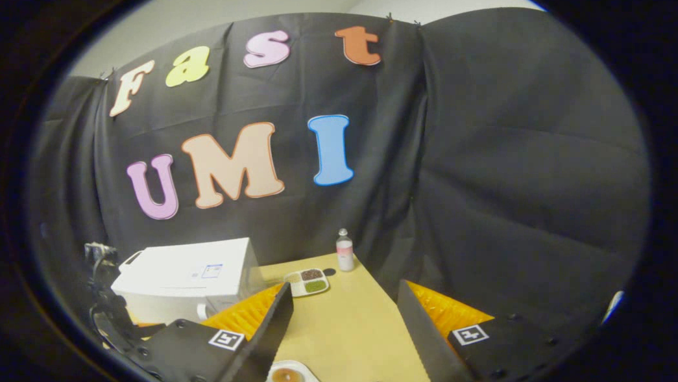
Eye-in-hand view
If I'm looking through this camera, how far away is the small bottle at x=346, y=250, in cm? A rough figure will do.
72 centimeters

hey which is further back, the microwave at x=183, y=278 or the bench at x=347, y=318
The bench

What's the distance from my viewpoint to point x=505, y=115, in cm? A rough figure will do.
48 centimeters

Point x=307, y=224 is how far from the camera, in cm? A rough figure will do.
84 centimeters

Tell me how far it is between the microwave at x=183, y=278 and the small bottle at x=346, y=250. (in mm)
546 millimeters

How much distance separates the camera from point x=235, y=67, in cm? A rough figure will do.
63 centimeters

